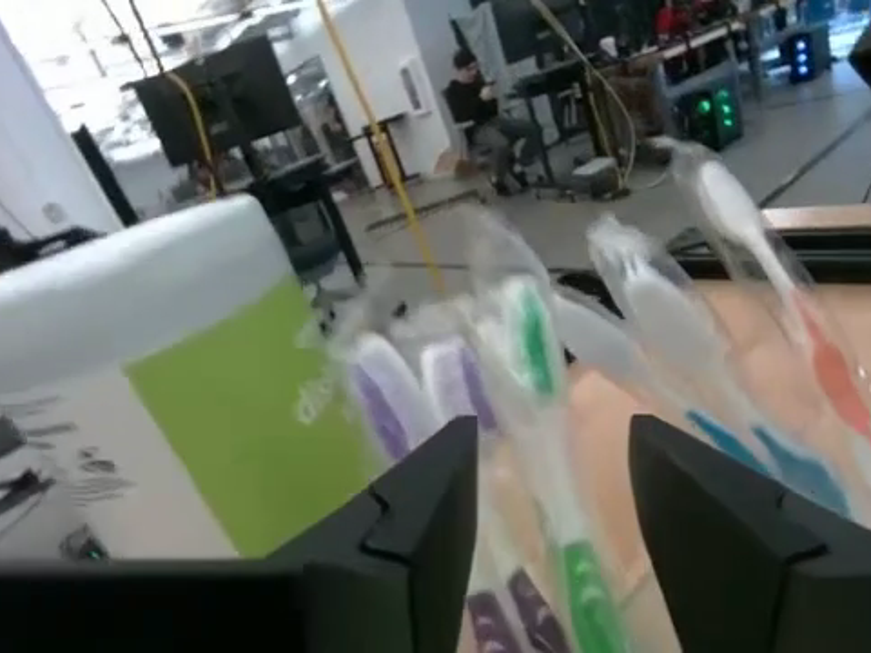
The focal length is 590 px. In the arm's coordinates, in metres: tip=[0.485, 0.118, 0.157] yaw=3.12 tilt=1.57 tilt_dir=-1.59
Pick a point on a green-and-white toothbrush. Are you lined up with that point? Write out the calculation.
Green-and-white toothbrush: pixel (538, 389)
Going straight down, the gripper lands: below the picture
Error right in the picture ≈ -0.002 m
Error up in the picture ≈ 0.030 m
Picture right, in the arm's axes = (cos(yaw), sin(yaw)) = (cos(3.12), sin(3.12)) = (-1.000, 0.022)
Picture up, in the arm's axes = (-sin(yaw), cos(yaw)) = (-0.022, -1.000)
Move = error right × picture right + error up × picture up = -0.002 × (-1.000, 0.022) + 0.030 × (-0.022, -1.000) = (0.001, -0.030) m
New position = tip + move = (0.485, 0.118) + (0.001, -0.030) = (0.486, 0.088) m
Length of the move = √(0.001² + (-0.030)²) = 0.030 m
Lined up (within 0.02 m)? 0.030 ≥ 0.02, so no
